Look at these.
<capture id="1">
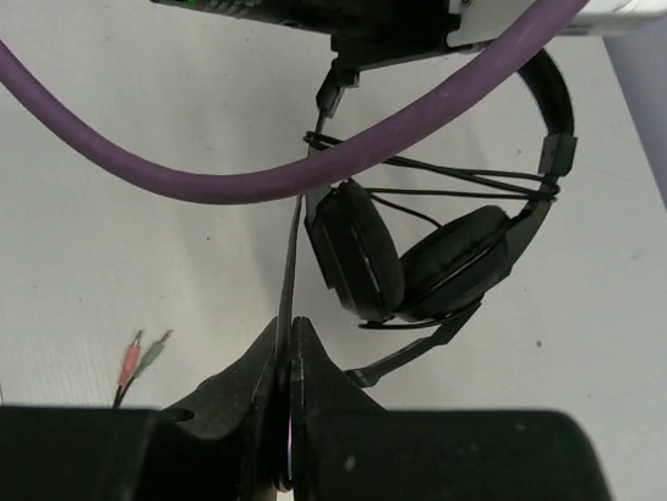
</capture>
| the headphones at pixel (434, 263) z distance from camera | 0.31 m |
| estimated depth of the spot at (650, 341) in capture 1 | 0.52 m |
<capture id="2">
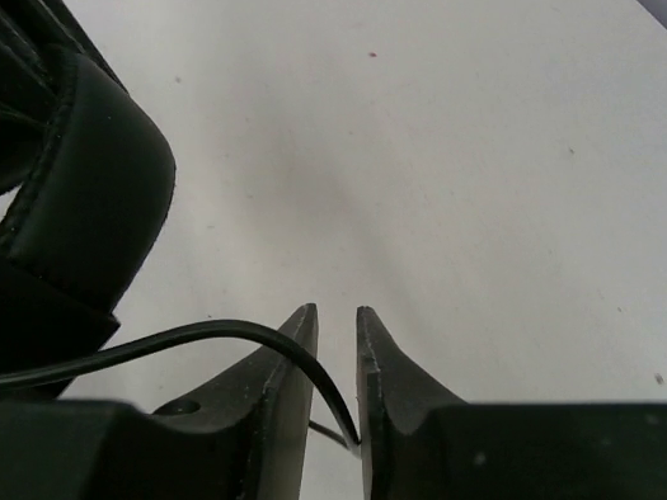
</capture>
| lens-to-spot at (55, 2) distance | 0.17 m |
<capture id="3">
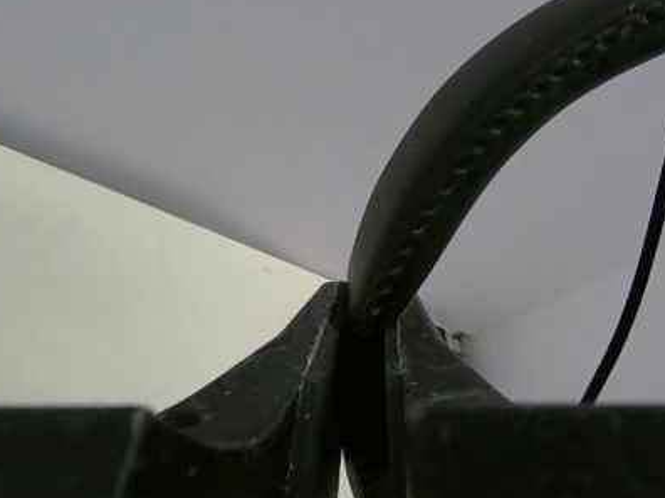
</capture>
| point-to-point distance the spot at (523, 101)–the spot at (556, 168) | 0.61 m |
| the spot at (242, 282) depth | 0.74 m |
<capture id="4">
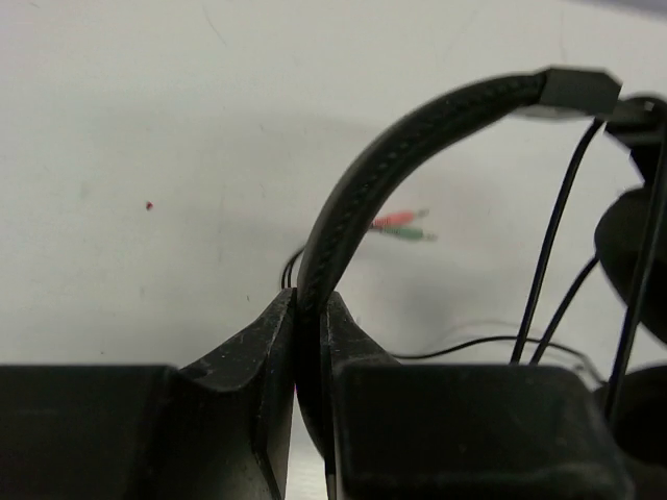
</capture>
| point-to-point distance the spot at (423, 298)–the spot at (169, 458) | 0.29 m |
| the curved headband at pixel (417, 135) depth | 0.11 m |
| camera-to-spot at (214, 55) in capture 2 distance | 0.55 m |
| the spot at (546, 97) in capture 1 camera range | 0.29 m |
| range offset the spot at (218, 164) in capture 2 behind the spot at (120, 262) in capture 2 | 0.36 m |
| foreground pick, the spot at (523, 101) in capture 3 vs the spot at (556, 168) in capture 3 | the spot at (523, 101) in capture 3 |
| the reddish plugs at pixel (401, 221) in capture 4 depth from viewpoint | 0.32 m |
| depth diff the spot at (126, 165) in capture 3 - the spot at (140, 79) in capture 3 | 0.09 m |
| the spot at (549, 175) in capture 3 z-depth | 0.68 m |
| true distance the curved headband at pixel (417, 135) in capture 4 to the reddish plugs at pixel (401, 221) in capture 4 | 0.22 m |
